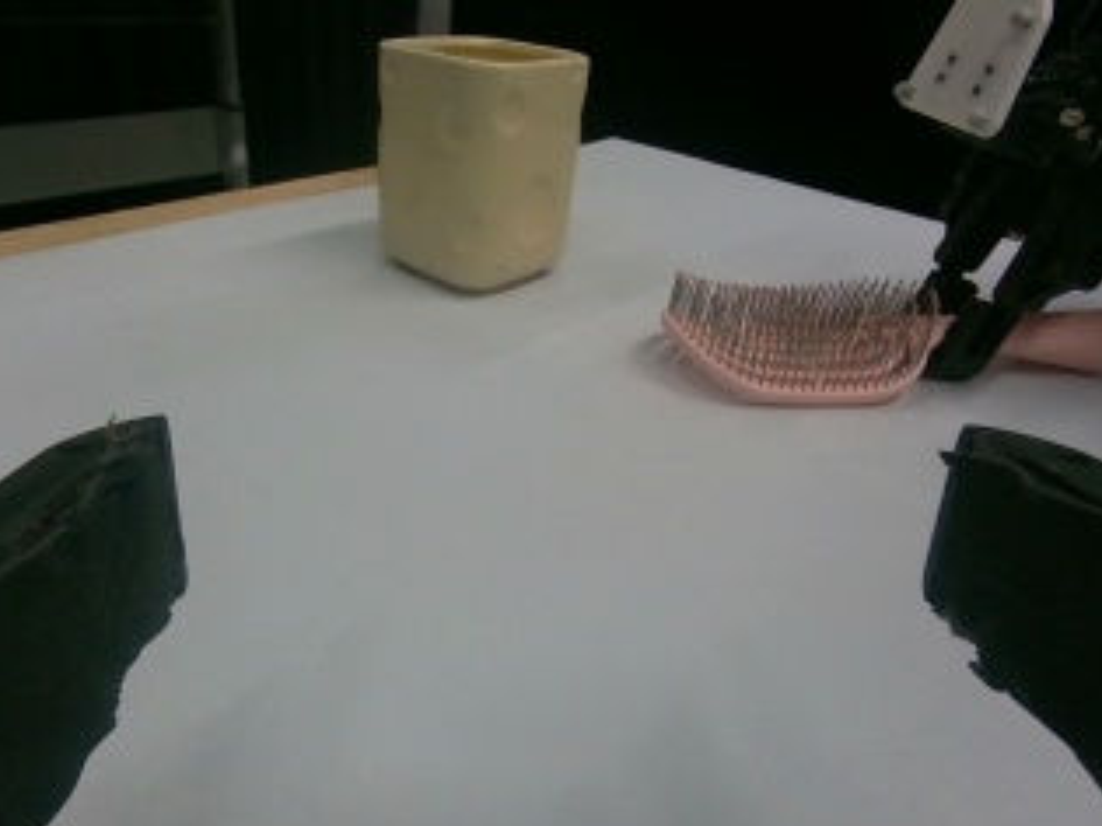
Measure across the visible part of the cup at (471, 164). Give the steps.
Physical span ≈ 9.9 cm
Endpoints: (379, 164), (575, 164)
Span in the image = 575 − 379 = 196 px
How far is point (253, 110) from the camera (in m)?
1.82
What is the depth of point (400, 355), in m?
0.33
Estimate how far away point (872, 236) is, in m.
0.53
